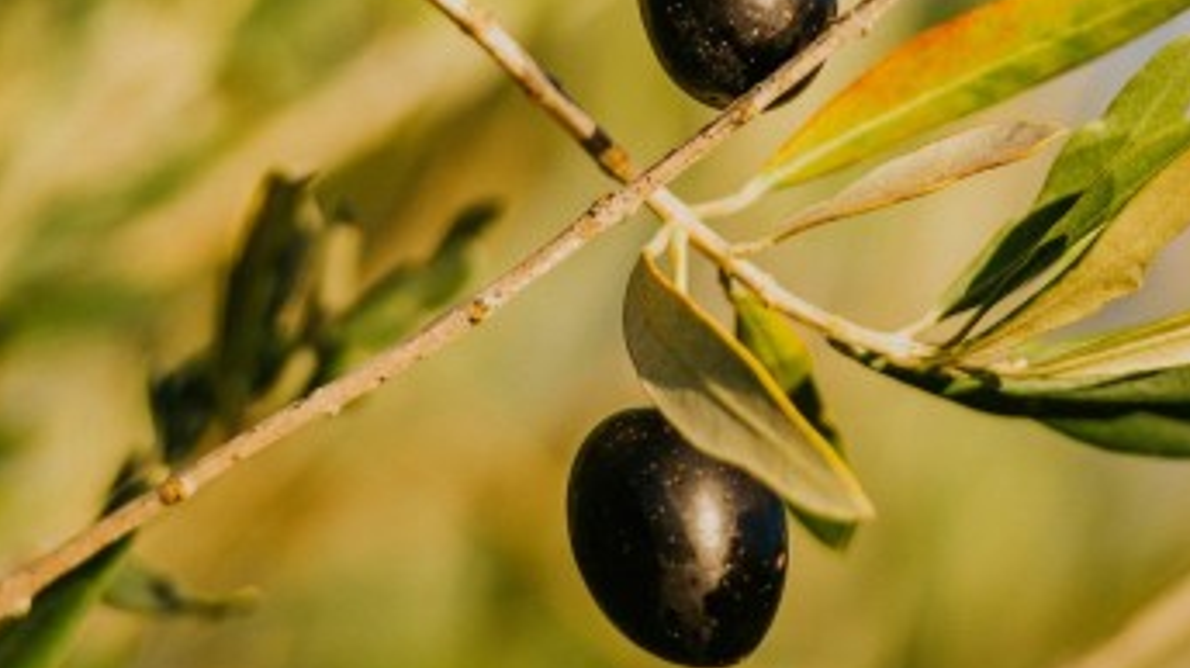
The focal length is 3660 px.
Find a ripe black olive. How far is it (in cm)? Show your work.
Position in the image: (676, 541)
Endpoints: (596, 423), (748, 652)
Apparent size = √((748 − 596)² + (652 − 423)²) = 275 px
Physical size ≈ 2.0 cm
Depth = focal length × physical size ÷ apparent size = 3660 × 2.0 ÷ 275 = 26.6 cm
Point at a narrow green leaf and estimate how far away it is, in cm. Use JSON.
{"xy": [1011, 50], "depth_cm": 26.0}
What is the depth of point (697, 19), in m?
0.26
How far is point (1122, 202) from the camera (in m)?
0.25
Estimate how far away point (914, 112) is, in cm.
26.4
